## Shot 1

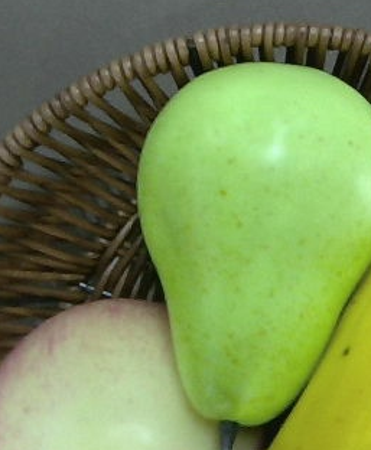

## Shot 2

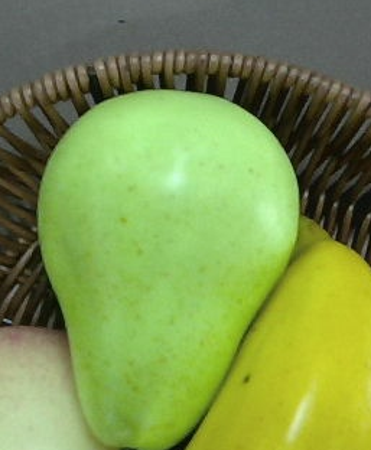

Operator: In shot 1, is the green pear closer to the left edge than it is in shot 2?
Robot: No
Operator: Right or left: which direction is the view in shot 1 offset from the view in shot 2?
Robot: Left
